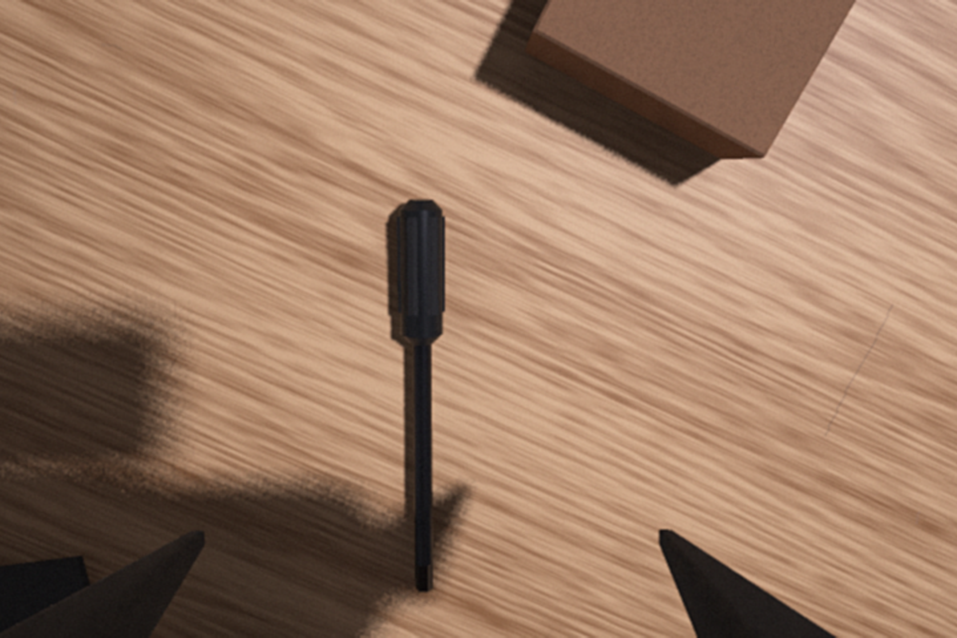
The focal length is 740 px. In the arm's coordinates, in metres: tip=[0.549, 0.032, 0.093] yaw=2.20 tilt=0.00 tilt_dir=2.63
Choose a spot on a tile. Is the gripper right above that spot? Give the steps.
Tile: at (12, 593)
Going straight down, the gripper lands at: (446, 401)
Gap right in the image ≈ -0.149 m
Gap up in the image ≈ -0.067 m
Image right, in the arm's axes = (cos(yaw), sin(yaw)) = (cos(2.20), sin(2.20)) = (-0.589, 0.808)
Image up, in the arm's axes = (-sin(yaw), cos(yaw)) = (-0.808, -0.589)
Move = gap right * image right + gap up * image up = -0.149 * (-0.589, 0.808) + (-0.067) * (-0.808, -0.589) = (0.142, -0.081) m
Target = tip + move = (0.549, 0.032) + (0.142, -0.081) = (0.691, -0.049) m
Length of the move = sqrt(0.142^2 + (-0.081)^2) = 0.163 m
Lined up (within 0.02 m)? 0.163 >= 0.02, so no
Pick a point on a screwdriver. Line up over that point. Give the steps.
Screwdriver: at (422, 331)
Going straight down, the gripper lands at: (446, 401)
Gap right in the image ≈ -0.007 m
Gap up in the image ≈ 0.026 m
Image right, in the arm's axes = (cos(yaw), sin(yaw)) = (cos(2.20), sin(2.20)) = (-0.589, 0.808)
Image up, in the arm's axes = (-sin(yaw), cos(yaw)) = (-0.808, -0.589)
Move = gap right * image right + gap up * image up = -0.007 * (-0.589, 0.808) + 0.026 * (-0.808, -0.589) = (-0.017, -0.021) m
Target = tip + move = (0.549, 0.032) + (-0.017, -0.021) = (0.532, 0.011) m
Length of the move = sqrt((-0.017)^2 + (-0.021)^2) = 0.027 m
Lined up before moving (within 0.02 m)? 0.027 >= 0.02, so no
